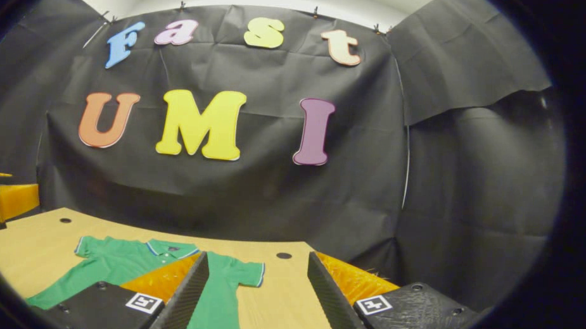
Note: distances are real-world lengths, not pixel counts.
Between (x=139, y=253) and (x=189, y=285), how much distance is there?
1.799 feet

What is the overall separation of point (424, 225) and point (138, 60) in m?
1.556

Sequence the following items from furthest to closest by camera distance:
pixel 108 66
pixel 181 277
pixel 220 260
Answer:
pixel 108 66, pixel 220 260, pixel 181 277

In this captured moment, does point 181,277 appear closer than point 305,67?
Yes

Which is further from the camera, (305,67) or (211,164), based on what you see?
(305,67)

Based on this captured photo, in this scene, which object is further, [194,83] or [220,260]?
[194,83]

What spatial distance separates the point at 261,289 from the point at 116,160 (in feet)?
2.579

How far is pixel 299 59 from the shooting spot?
33.44 inches

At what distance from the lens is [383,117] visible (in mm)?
866

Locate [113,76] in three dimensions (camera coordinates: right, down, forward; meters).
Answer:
(-0.869, -0.520, 0.612)

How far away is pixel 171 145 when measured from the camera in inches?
27.27

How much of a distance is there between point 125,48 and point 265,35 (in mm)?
788

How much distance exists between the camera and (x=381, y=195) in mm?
827

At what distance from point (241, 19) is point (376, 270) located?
158.7cm

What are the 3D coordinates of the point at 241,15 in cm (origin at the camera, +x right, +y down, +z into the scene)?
(-23.4, -92.9, 78.6)

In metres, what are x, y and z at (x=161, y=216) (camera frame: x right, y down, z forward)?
(-0.524, 0.241, 0.666)

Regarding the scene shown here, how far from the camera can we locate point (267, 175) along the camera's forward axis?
79.5 centimetres

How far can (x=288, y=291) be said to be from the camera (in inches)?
16.72

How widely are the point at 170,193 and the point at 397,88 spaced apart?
1.191m

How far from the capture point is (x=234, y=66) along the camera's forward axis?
0.776 metres

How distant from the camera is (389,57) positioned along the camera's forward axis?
91.0 cm

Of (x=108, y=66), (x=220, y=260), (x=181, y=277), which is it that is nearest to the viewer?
(x=181, y=277)

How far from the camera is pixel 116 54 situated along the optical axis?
61.6cm
